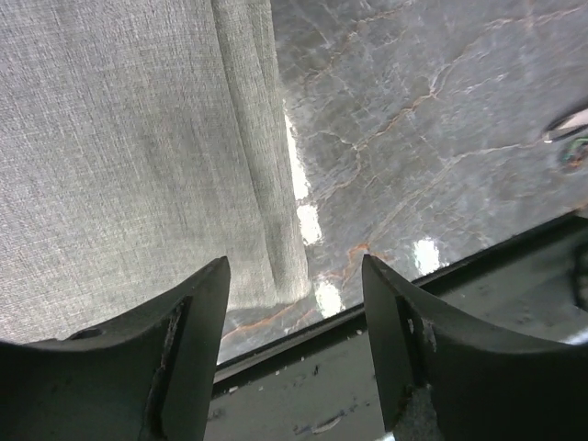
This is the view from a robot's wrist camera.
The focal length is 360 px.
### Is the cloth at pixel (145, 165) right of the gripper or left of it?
Left.

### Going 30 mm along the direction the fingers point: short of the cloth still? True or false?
True.

